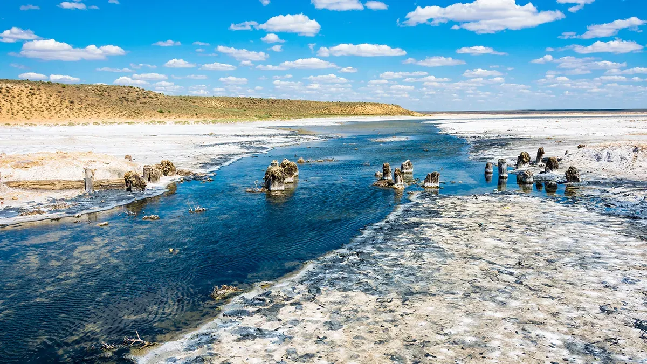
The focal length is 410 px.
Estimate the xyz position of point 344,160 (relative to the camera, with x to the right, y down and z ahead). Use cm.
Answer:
(173, -171, 3319)

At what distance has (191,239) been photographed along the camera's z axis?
1324cm

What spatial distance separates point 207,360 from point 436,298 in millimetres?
4589

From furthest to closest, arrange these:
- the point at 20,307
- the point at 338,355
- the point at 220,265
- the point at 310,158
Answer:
the point at 310,158, the point at 220,265, the point at 20,307, the point at 338,355

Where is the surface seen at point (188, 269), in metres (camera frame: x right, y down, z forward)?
(-3.56, 2.31, 10.78)

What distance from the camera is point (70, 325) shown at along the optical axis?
26.3 feet

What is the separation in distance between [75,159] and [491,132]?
171 feet

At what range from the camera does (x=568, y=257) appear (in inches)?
407

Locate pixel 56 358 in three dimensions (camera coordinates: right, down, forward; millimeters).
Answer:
(-4594, 3031, 7012)

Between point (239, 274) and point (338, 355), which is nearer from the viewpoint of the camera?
point (338, 355)

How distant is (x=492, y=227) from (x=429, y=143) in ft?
116

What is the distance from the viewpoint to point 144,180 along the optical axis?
69.3ft

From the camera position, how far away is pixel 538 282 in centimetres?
893

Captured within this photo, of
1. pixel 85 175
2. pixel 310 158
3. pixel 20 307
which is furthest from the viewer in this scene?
pixel 310 158

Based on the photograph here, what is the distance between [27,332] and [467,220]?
1257cm

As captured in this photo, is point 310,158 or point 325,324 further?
point 310,158

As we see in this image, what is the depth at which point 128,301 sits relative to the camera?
29.5ft

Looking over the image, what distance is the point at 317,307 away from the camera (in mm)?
8188

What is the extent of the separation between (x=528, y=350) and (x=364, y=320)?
2.72 metres

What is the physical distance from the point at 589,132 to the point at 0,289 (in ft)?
178

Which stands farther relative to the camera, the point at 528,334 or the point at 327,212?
the point at 327,212

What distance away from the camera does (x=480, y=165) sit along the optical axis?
29.2 metres

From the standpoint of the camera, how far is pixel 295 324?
752 cm
